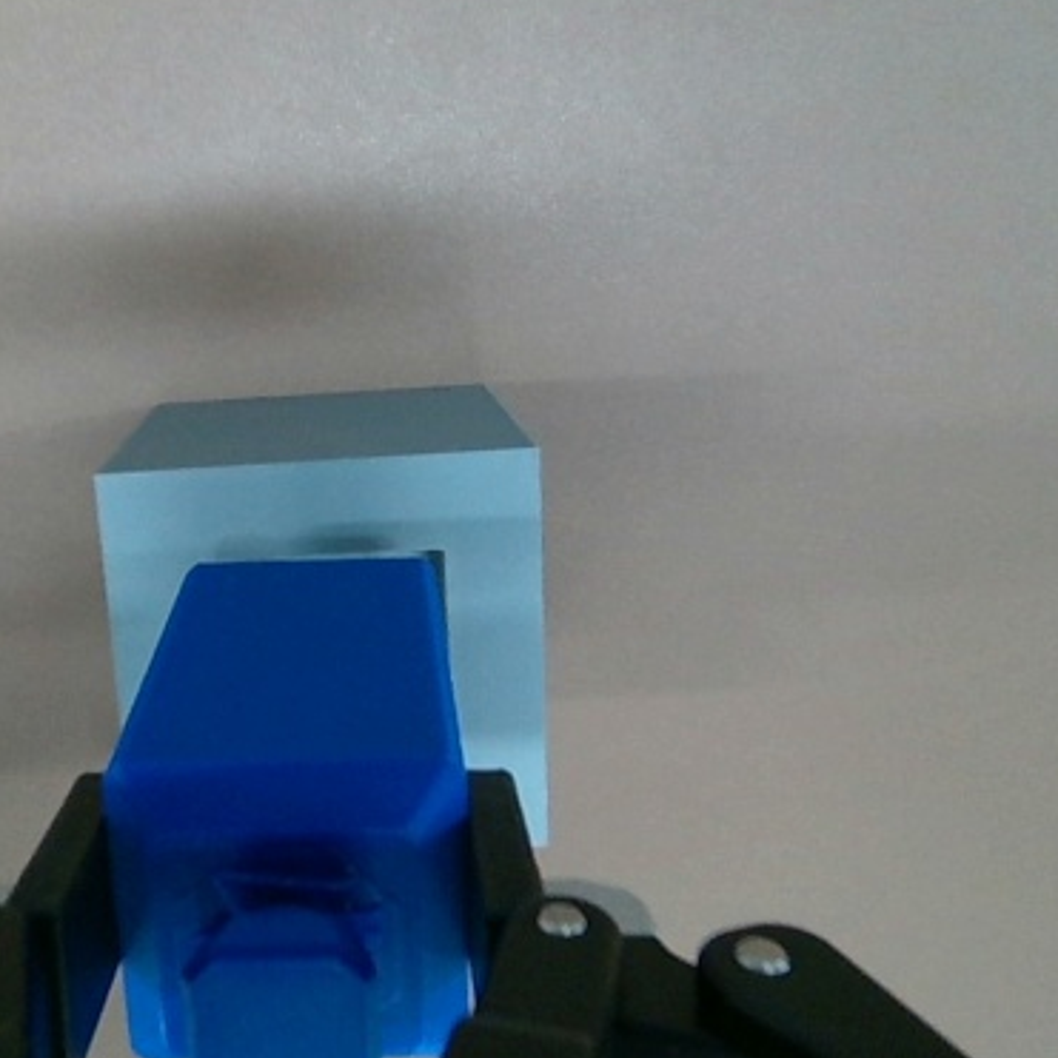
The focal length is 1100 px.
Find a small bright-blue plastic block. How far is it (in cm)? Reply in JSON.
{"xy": [286, 777], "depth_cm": 13.2}
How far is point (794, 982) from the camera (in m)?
0.094
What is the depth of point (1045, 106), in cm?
28.9
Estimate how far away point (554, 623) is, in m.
0.311
